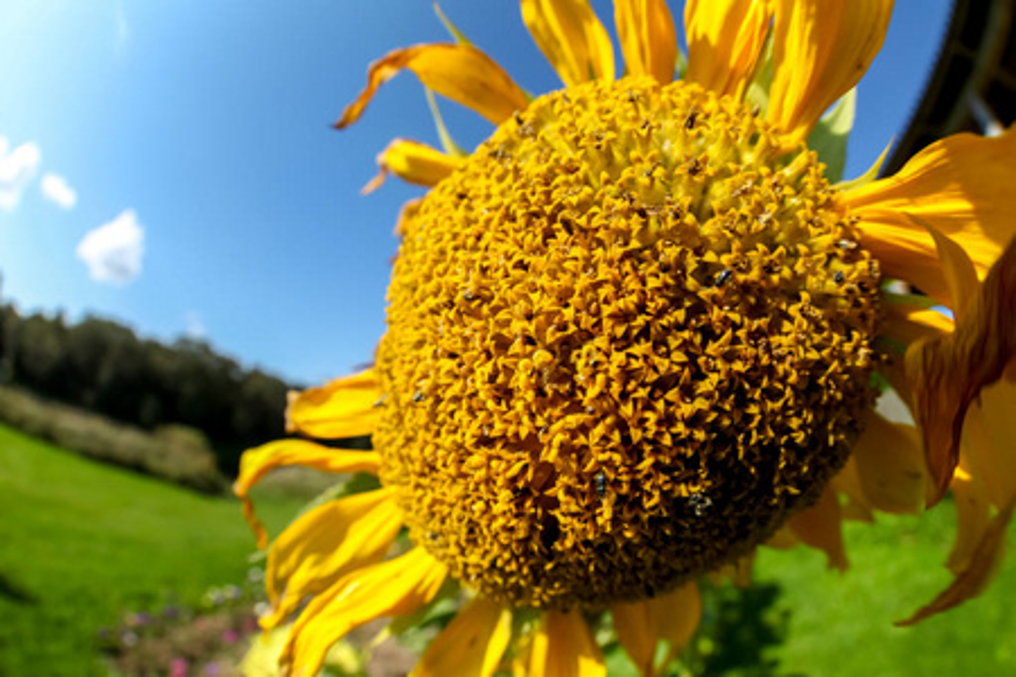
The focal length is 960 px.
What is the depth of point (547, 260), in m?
0.271
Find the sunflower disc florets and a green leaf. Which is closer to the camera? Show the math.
Sunflower disc florets: pixel (619, 346), depth ≈ 26.4 cm
Green leaf: pixel (834, 136), depth ≈ 29.7 cm
Compare the depths: 26.4 < 29.7
Closer: sunflower disc florets
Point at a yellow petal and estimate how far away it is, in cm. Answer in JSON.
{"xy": [448, 80], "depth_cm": 33.8}
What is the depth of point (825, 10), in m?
0.274
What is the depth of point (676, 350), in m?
0.262
